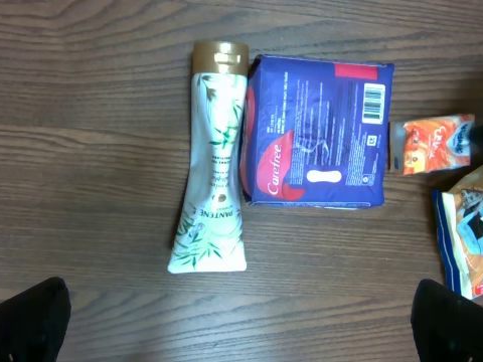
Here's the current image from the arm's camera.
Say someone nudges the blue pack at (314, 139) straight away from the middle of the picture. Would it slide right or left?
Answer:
Right.
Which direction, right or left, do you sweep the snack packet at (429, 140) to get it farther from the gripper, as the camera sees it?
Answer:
Right.
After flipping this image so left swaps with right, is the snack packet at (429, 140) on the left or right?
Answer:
Left.
